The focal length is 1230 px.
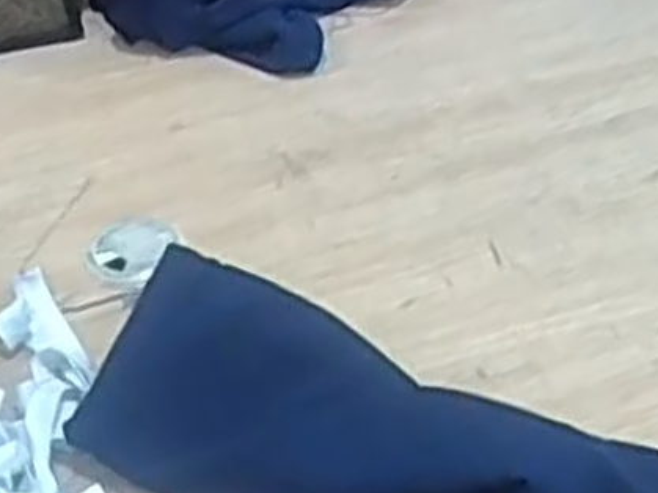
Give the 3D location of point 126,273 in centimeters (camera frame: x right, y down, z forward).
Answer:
(-13.4, 1.8, 80.7)

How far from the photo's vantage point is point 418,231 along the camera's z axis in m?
0.83

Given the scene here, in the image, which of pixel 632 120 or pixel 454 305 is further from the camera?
pixel 632 120

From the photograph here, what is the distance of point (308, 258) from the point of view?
2.704 ft

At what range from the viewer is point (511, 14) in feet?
3.31

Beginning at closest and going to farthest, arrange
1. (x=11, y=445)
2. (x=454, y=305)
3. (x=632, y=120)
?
1. (x=11, y=445)
2. (x=454, y=305)
3. (x=632, y=120)

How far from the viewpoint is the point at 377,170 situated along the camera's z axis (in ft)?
2.90

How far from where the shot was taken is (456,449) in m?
0.63

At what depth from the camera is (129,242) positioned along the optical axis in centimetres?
82.6

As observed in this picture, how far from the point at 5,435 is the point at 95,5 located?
49.6cm

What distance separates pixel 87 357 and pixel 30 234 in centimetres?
14.9

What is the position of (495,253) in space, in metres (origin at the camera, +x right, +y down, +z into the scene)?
(0.107, 0.004, 0.811)

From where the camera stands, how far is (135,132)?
3.070 feet

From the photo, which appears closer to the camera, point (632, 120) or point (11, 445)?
point (11, 445)

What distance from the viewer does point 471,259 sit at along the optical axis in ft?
2.65

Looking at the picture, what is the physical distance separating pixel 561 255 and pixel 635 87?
19.4 centimetres

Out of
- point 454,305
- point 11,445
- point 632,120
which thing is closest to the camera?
point 11,445

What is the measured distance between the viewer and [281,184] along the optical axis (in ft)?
2.89

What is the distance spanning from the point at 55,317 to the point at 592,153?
39.1 centimetres

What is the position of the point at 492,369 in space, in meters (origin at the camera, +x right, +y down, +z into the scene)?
(0.095, 0.072, 0.734)

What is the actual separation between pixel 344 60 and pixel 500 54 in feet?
0.39

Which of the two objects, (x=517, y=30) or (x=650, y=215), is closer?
(x=650, y=215)

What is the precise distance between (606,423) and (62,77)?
52.9 centimetres
